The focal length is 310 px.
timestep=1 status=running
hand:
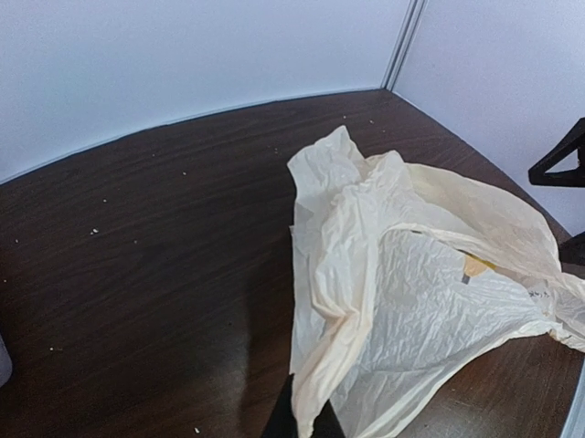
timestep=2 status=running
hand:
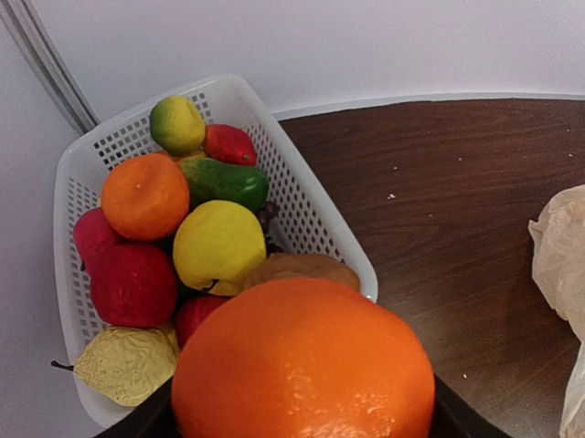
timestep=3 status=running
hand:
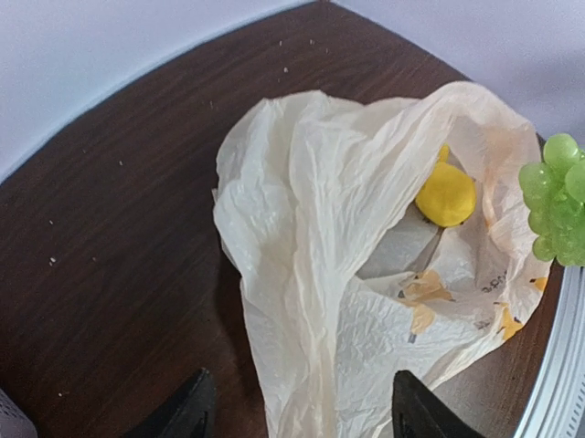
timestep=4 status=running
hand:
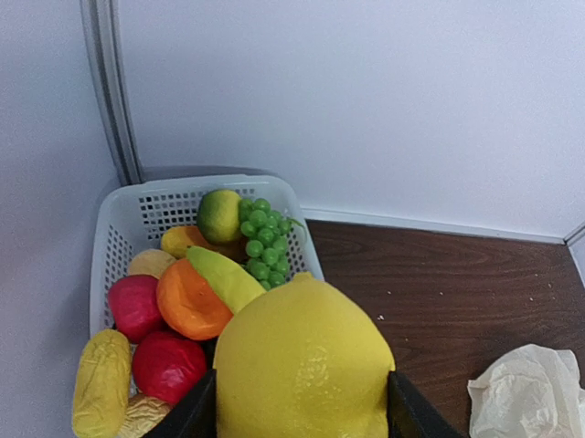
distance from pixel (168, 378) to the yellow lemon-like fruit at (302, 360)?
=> ~22.0cm
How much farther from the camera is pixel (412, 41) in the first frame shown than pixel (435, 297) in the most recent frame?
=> 18.5cm
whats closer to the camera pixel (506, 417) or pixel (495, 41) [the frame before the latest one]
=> Pixel (506, 417)
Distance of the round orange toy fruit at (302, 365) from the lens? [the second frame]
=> ~5.8cm
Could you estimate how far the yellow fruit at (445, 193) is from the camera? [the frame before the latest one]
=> ~30.3cm
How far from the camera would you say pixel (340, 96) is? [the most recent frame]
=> ~37.4cm
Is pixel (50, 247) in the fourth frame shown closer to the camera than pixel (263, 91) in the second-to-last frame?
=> Yep
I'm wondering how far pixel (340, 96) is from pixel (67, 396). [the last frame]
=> ~50.2cm
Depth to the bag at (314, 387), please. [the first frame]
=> ~7.9cm
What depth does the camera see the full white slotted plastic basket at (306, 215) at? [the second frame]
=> ~28.5cm
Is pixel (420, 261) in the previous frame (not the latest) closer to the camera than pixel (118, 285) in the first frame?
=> Nope
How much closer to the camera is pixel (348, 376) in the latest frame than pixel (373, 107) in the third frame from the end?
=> 39.2cm
